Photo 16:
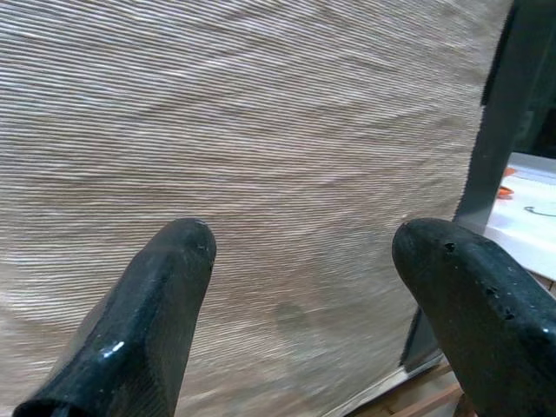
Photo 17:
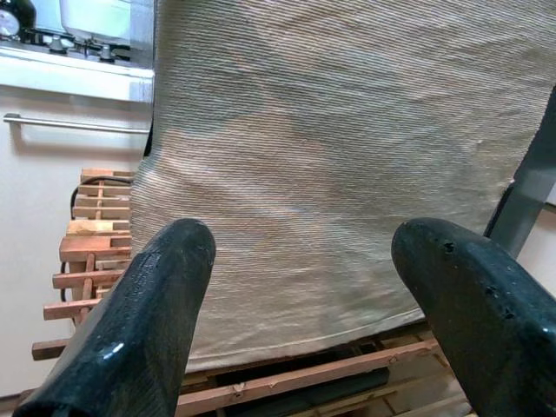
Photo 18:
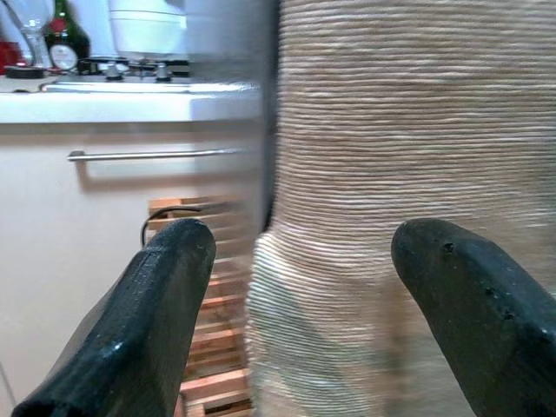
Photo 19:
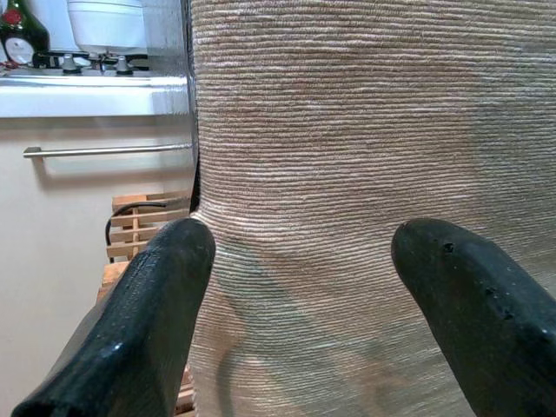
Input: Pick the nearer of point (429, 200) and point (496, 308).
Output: Point (496, 308).
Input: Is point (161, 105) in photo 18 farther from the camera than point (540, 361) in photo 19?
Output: Yes.
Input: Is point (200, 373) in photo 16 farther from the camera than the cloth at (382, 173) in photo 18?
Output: Yes.
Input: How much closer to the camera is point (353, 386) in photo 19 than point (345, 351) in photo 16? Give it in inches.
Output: 4.4 inches.
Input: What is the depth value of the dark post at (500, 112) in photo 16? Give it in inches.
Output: About 11.2 inches.
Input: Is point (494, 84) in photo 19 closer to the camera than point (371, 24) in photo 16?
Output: Yes.
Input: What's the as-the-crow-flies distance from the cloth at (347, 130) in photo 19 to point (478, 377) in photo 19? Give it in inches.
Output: About 2.7 inches.
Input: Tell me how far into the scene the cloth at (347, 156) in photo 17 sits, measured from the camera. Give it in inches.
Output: About 8.9 inches.
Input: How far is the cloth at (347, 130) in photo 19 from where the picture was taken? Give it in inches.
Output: About 4.1 inches.
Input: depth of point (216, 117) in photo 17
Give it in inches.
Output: About 7.5 inches.
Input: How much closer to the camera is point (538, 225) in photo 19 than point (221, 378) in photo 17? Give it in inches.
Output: 5.1 inches.
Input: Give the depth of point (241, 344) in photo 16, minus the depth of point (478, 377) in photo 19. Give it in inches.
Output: 5.1 inches.
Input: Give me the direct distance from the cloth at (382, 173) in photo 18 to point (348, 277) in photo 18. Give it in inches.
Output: About 1.4 inches.
